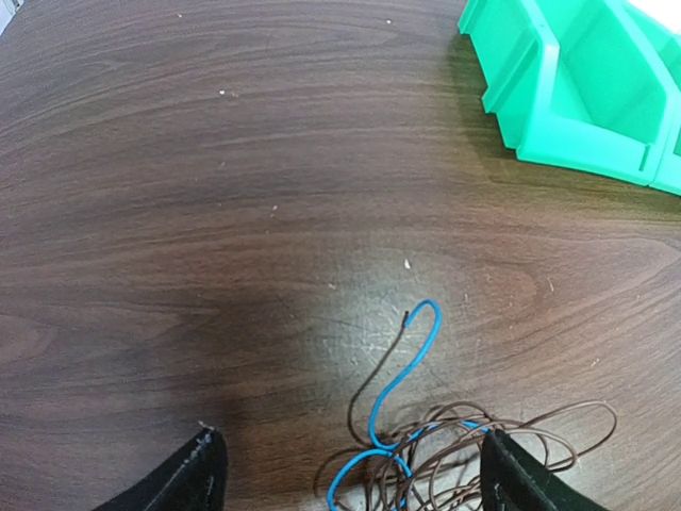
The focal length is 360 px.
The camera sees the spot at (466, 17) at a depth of 229 mm.
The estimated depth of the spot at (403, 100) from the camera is 209 mm.
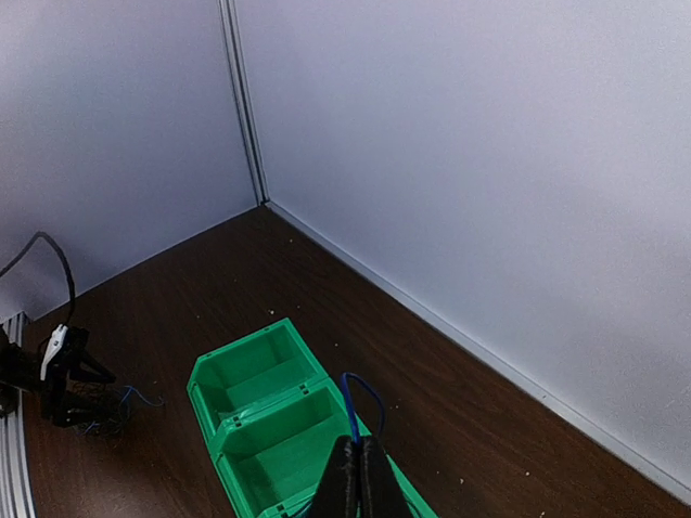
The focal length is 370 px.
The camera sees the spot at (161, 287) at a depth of 710 mm.
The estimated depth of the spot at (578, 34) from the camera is 241 mm.
